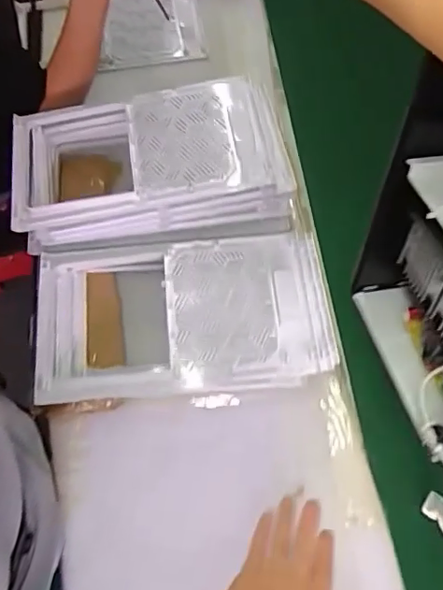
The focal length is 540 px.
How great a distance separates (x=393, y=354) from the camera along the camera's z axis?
22.05 inches

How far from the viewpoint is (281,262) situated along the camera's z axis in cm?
72.3

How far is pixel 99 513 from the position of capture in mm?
708

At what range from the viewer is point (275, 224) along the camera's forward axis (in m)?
0.78

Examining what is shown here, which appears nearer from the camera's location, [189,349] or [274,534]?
[274,534]

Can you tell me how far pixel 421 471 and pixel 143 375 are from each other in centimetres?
55.9

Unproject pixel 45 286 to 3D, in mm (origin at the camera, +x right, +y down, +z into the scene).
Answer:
(-231, -13, 717)

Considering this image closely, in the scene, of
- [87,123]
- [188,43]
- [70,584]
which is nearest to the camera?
[70,584]

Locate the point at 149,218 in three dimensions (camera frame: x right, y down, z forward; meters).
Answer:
(-0.098, -0.105, 0.730)

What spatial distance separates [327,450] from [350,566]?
13.0 cm

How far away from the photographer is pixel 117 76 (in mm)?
978

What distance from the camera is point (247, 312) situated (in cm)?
70.9

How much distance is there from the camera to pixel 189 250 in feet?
2.43

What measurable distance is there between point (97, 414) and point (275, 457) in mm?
241

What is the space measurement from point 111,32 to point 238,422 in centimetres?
75.9

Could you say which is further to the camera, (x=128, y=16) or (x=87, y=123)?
(x=128, y=16)

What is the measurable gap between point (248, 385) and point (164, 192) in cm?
28.4

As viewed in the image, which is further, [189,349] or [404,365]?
[189,349]

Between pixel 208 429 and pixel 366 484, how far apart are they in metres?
0.21

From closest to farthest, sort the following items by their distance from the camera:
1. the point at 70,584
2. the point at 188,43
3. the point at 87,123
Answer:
the point at 70,584
the point at 87,123
the point at 188,43

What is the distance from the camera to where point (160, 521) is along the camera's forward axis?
0.70 metres

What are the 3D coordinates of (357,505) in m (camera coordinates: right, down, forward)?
(0.169, 0.258, 0.685)

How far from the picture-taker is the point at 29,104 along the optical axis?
0.84 m
